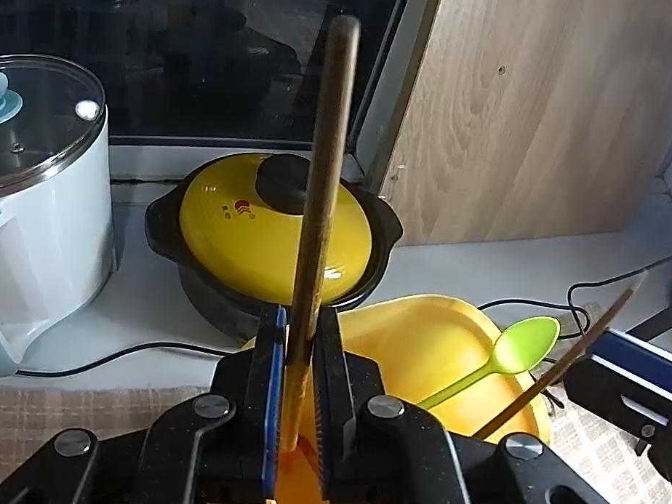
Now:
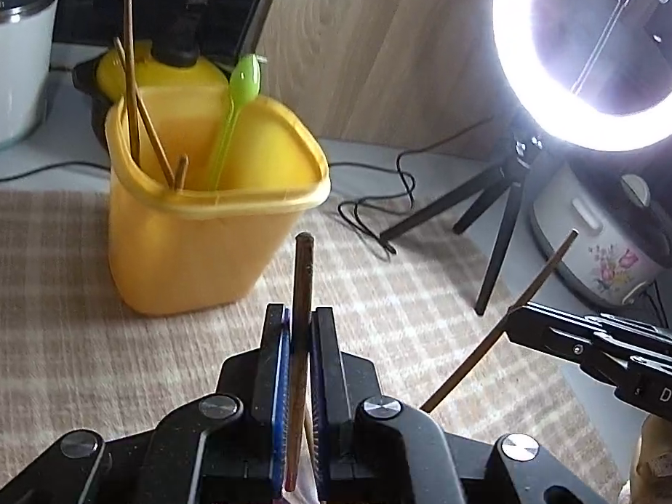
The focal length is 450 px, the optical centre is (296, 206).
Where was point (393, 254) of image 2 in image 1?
[560, 407]
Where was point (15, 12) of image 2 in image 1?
[48, 165]
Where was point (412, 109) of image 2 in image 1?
[562, 196]
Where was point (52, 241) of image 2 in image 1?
hidden
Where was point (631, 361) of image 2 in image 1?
moved
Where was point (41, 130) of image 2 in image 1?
[112, 283]
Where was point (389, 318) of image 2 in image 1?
hidden
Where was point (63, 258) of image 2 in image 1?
hidden
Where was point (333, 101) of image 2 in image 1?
[480, 203]
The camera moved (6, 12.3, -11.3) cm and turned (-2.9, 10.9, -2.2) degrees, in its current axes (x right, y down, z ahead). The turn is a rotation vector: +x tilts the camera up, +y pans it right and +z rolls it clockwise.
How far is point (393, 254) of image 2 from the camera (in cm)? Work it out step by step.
Match in image 1: (560, 407)
Lens distortion: too large to triangulate
Estimated depth: about 50.8 cm
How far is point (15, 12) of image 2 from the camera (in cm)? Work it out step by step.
Match in image 1: (48, 165)
Lens distortion: too large to triangulate
Estimated depth: about 30.1 cm
